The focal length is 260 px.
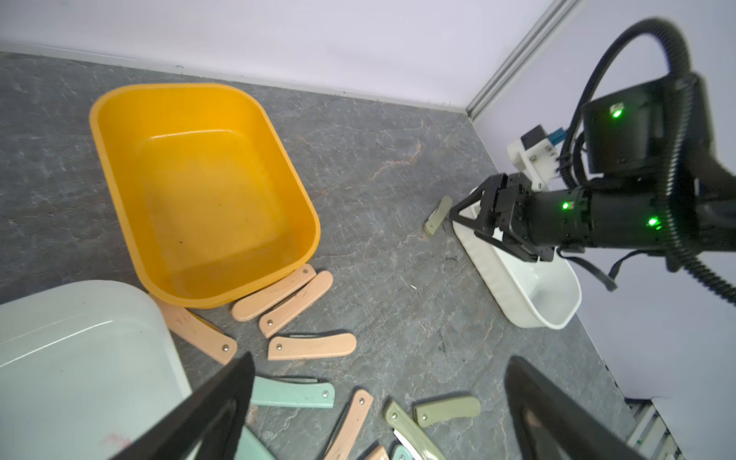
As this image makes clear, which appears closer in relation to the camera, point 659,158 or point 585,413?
point 585,413

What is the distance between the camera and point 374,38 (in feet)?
1.587

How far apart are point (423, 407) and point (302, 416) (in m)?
0.147

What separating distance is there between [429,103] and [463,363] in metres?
0.555

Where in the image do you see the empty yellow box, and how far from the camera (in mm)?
(120, 179), 248 mm

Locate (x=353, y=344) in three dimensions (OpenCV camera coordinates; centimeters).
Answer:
(-2.1, 13.2, 31.1)

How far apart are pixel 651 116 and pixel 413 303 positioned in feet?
0.979

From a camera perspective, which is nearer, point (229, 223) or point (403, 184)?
point (229, 223)

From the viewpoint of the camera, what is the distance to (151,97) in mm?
290

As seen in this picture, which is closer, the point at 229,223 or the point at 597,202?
the point at 597,202

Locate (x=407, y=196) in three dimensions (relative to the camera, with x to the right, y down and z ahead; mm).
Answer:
(67, -52, 472)

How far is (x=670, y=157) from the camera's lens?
0.542 ft

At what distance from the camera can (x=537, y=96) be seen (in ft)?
2.033

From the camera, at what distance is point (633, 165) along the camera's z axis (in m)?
0.185

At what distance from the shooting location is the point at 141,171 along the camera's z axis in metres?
0.302

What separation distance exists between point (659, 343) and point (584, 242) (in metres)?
0.495

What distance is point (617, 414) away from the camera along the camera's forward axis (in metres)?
0.454

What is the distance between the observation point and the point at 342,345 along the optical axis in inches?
12.00
